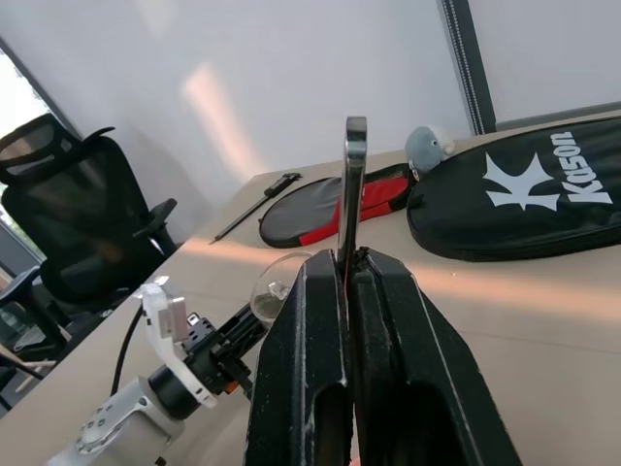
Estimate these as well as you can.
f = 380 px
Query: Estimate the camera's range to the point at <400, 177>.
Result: Looks like 22.7 in.
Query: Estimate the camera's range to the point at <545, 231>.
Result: Looks like 14.3 in.
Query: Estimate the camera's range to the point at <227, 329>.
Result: Looks like 13.2 in.
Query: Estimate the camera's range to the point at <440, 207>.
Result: Looks like 18.4 in.
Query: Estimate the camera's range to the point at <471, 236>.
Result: Looks like 16.0 in.
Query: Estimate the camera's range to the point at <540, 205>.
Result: Looks like 15.2 in.
